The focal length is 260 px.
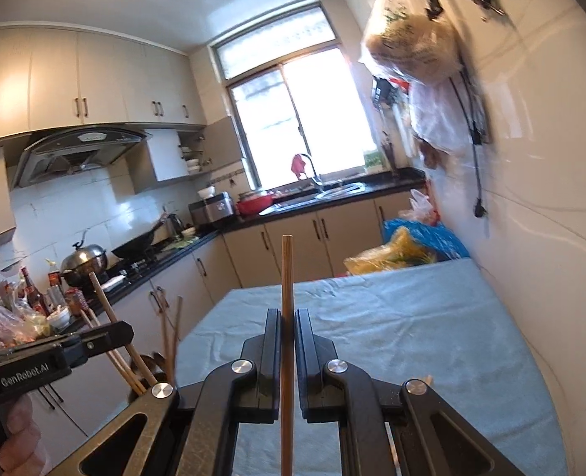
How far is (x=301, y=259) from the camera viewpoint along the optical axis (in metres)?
1.74

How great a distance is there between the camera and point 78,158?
1051mm

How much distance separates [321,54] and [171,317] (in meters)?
2.33

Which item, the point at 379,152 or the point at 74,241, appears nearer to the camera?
the point at 74,241

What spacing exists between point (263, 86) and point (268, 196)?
1087 mm

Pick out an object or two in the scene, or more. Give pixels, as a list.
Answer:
- lighter chopstick [287, 278]

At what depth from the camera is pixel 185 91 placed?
1.90 m

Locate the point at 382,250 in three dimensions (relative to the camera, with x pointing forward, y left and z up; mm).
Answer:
(943, -346, -48)

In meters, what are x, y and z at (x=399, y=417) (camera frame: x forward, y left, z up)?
(0.060, -0.034, -0.056)

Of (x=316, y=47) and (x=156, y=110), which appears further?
(x=316, y=47)

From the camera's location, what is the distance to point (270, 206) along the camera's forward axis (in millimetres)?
2083

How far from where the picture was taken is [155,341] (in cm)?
109.1

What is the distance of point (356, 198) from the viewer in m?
1.51

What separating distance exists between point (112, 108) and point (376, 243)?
1.91 meters

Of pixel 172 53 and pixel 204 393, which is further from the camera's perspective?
pixel 172 53

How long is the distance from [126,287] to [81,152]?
0.81 metres

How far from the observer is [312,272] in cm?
175.0

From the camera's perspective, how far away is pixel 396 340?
384mm
